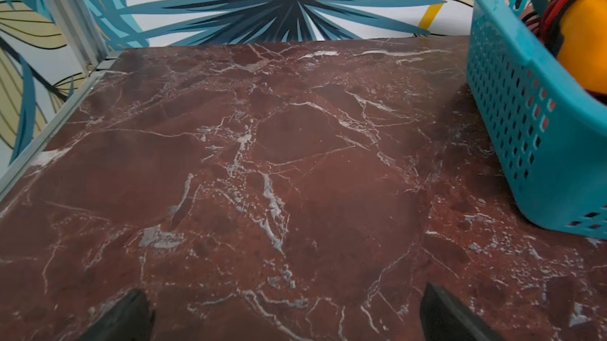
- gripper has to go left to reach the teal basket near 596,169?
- no
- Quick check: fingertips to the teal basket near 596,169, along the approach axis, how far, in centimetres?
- Close to 5.7 centimetres.
